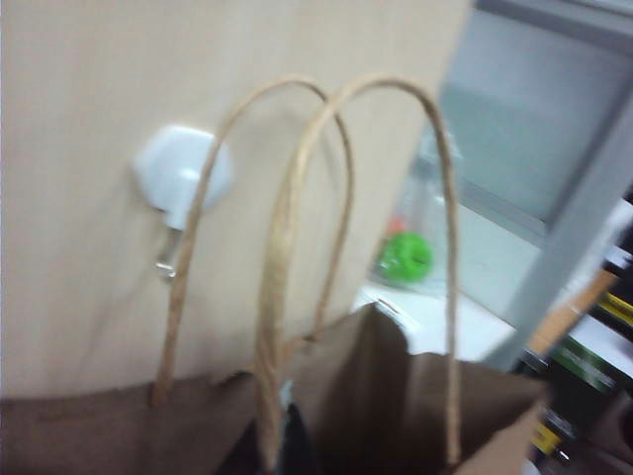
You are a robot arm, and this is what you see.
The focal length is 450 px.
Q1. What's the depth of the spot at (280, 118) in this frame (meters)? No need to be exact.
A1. 0.16 meters

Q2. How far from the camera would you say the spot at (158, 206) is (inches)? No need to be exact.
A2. 6 inches

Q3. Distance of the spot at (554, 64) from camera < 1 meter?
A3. Yes

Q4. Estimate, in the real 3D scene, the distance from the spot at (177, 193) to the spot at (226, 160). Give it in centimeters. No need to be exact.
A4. 2 centimeters

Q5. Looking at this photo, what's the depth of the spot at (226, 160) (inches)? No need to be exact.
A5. 6 inches

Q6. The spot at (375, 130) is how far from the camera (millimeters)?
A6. 186 millimeters

